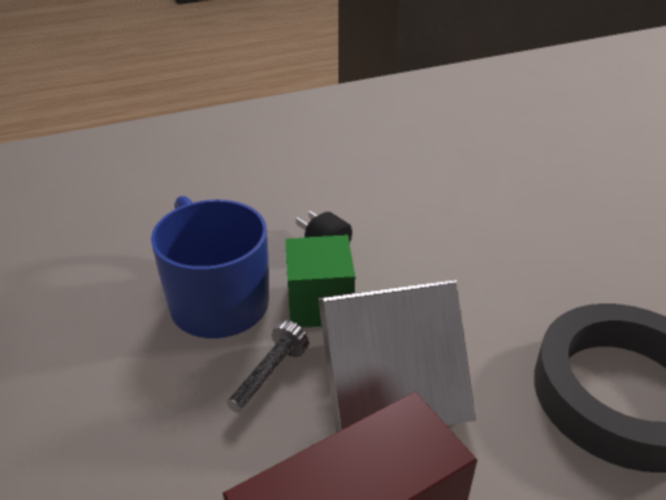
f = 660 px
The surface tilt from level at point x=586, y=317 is 1°.
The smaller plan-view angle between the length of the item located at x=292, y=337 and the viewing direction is 30°.
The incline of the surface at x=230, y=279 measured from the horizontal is 89°.
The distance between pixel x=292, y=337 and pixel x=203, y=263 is 105 millimeters.
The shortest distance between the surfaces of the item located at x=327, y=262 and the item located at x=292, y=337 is 14 millimeters.
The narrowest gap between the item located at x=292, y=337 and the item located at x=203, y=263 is 22 millimeters.
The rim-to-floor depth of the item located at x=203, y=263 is 59 millimeters.
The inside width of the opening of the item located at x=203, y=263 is 68 millimeters.
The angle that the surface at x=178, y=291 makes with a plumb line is 2°.
